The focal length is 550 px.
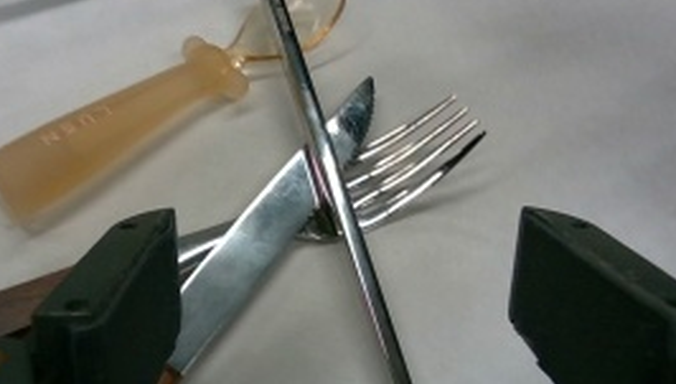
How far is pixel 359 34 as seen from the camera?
0.204m

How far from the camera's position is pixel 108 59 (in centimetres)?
17.7

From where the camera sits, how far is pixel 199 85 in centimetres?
16.5

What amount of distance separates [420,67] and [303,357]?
11.4cm

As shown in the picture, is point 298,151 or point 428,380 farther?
point 298,151

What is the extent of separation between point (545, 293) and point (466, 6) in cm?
16.0

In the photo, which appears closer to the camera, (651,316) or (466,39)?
(651,316)

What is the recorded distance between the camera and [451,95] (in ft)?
0.641

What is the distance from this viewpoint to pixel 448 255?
0.160 meters

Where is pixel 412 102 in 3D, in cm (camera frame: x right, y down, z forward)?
(2.5, -3.0, 19.0)

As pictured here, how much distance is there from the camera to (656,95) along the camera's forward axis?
0.215 m

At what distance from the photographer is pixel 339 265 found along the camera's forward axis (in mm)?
152

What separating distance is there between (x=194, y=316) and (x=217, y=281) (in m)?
0.011

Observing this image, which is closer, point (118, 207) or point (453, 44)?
point (118, 207)

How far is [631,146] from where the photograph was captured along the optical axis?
0.198m

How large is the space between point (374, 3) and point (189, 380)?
15.4cm

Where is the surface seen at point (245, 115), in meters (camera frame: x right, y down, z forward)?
(-0.030, -0.024, 0.175)

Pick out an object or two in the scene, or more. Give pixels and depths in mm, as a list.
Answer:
- fork (415,156): 178 mm
- wood-handled knife (275,217): 150 mm
- amber plastic spoon (110,130): 146 mm
- steel chopstick (326,156): 160 mm
